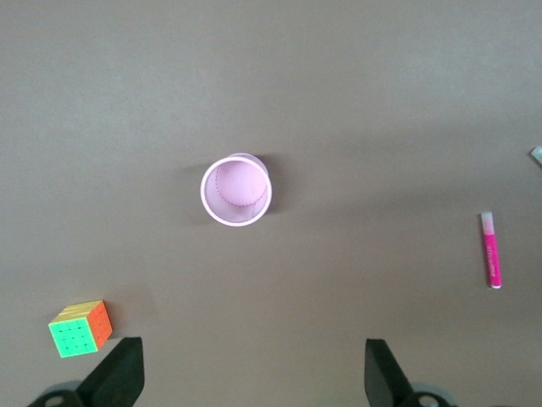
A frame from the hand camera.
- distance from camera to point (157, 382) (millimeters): 654
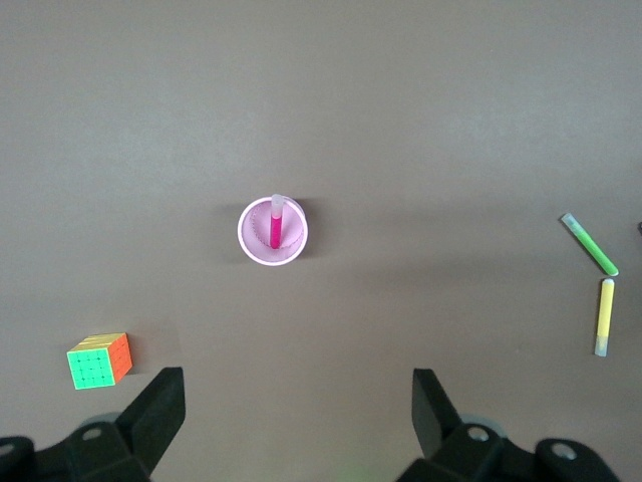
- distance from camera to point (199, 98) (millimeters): 563
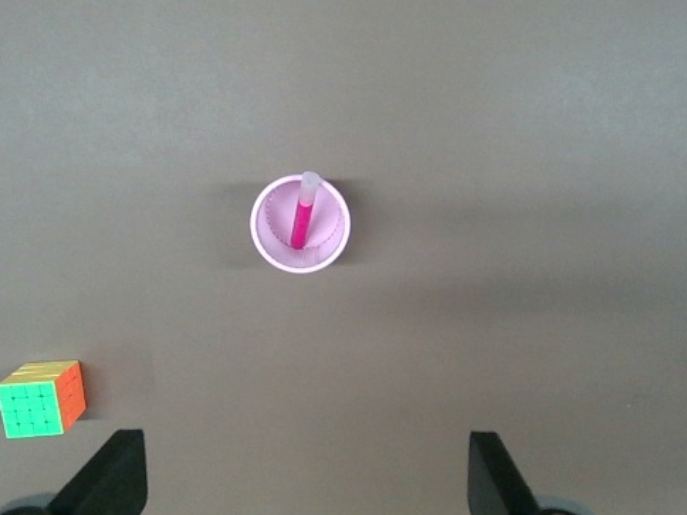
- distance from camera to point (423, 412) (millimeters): 647
